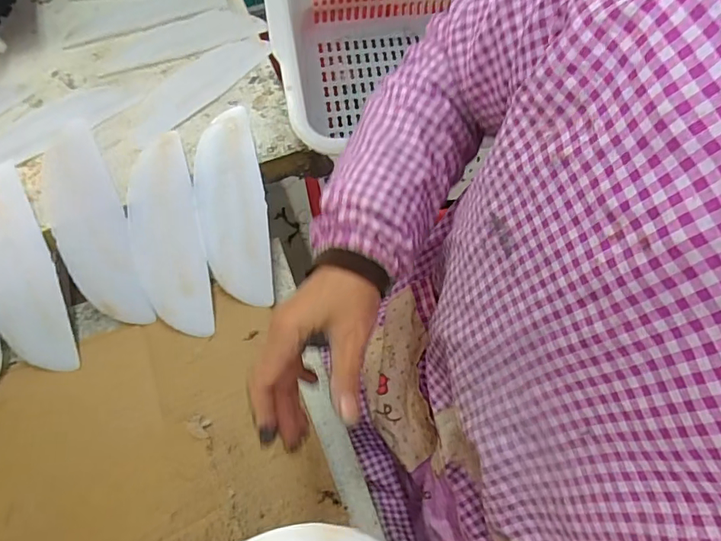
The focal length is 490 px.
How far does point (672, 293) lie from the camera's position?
18.9 cm

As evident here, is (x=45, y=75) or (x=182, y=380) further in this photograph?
(x=45, y=75)

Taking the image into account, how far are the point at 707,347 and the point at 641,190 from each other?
0.064 m

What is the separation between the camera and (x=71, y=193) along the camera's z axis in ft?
1.672

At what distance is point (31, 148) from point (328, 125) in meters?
0.416

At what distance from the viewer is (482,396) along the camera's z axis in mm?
322

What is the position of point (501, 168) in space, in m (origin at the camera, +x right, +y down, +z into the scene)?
(0.082, -0.060, 0.286)

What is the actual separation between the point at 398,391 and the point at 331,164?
0.879 ft

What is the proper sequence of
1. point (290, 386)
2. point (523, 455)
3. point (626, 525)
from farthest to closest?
point (290, 386) → point (523, 455) → point (626, 525)

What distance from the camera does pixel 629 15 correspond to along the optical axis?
19.7cm

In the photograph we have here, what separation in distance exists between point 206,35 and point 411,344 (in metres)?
0.486

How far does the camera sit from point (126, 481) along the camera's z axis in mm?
436

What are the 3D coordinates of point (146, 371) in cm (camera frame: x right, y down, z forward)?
(-21.5, 10.2, 49.3)

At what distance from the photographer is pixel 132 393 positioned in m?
0.484

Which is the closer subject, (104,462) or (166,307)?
(104,462)

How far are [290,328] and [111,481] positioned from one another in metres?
0.260

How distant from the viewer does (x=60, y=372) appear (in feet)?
1.615

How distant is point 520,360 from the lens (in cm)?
28.3

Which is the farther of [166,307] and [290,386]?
[166,307]

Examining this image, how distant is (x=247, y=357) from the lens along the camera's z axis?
0.485m

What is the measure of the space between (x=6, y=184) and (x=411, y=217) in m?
0.460

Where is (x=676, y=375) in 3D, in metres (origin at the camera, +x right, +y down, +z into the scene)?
(0.125, 0.041, 0.193)

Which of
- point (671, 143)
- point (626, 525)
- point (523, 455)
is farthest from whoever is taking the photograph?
point (523, 455)
